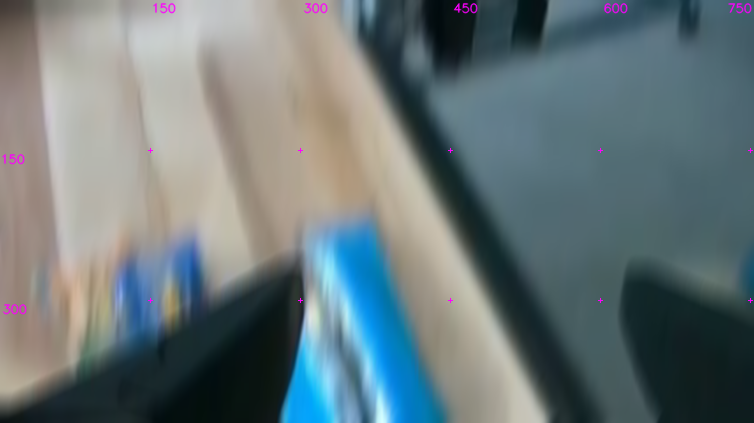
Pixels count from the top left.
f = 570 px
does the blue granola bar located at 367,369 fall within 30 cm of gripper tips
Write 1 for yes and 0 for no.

1

